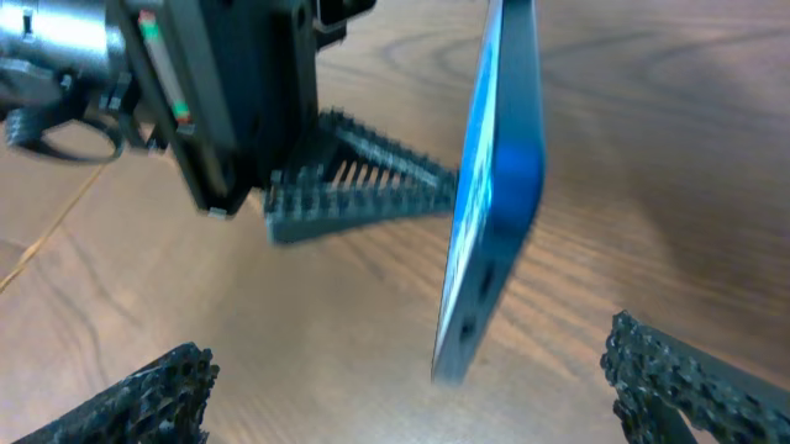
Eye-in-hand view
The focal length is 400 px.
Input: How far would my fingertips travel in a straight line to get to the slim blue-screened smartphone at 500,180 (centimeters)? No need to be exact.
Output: 6cm
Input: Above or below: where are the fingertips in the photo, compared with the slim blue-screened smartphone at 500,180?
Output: below
